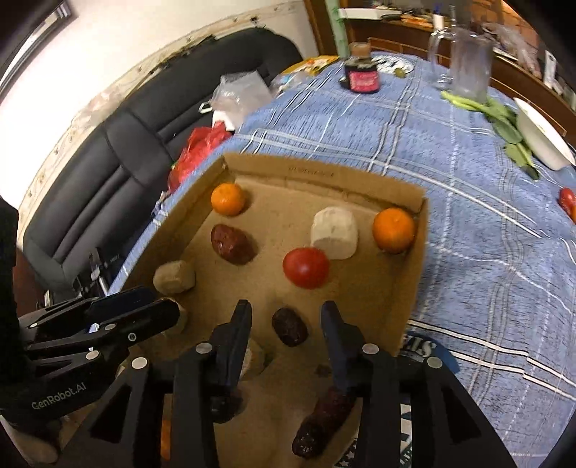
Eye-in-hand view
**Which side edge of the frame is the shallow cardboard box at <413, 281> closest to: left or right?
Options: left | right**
right

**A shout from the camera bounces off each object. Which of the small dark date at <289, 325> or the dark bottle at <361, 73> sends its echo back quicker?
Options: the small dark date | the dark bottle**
the small dark date

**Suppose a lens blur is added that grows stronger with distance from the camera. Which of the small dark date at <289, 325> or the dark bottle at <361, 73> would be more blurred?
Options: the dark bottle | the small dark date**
the dark bottle

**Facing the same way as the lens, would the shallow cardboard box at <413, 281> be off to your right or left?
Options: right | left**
right

